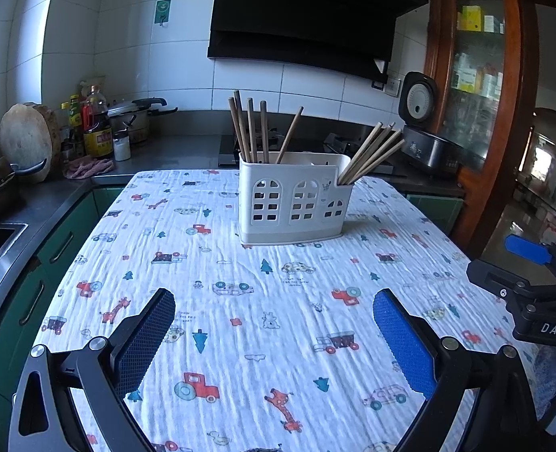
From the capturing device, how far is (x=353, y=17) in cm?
82.7

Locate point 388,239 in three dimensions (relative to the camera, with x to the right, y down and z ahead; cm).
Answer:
(22.7, 2.9, 47.6)

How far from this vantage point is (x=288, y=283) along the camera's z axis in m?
0.353

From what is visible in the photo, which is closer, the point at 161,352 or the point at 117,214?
the point at 161,352

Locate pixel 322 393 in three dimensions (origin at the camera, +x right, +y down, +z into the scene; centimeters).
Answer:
(4.8, 17.7, 21.4)

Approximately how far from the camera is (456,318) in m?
0.302

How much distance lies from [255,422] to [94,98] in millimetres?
1057

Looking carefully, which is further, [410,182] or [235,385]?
[410,182]

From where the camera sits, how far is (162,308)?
96 mm

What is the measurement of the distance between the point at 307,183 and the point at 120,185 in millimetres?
643

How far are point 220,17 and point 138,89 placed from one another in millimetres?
522

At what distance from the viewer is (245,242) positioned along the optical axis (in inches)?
16.54

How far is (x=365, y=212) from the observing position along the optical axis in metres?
0.571

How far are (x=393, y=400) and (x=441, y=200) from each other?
97.4cm

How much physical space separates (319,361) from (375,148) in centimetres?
30.4

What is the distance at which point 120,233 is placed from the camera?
1.312 feet

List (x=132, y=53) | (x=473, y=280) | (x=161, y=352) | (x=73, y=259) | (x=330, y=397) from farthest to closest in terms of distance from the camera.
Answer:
(x=132, y=53) → (x=73, y=259) → (x=161, y=352) → (x=330, y=397) → (x=473, y=280)

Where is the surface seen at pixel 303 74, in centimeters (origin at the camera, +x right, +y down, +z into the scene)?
(13.1, -75.0, 105.7)

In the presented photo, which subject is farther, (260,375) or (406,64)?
(406,64)

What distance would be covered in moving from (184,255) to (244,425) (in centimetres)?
27.2

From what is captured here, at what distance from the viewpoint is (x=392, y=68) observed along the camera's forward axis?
3.541ft

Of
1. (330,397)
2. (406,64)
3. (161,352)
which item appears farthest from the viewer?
(406,64)

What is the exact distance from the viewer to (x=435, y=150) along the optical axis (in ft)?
3.051
